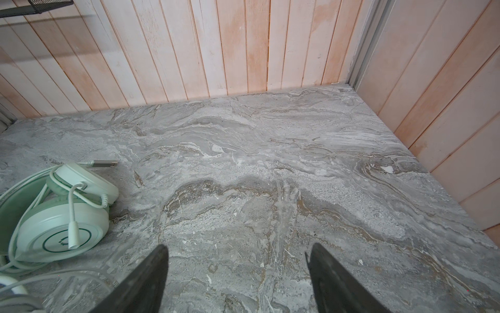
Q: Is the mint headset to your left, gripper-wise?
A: Yes
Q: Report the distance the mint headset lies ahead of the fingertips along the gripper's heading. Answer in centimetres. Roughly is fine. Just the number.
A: 11
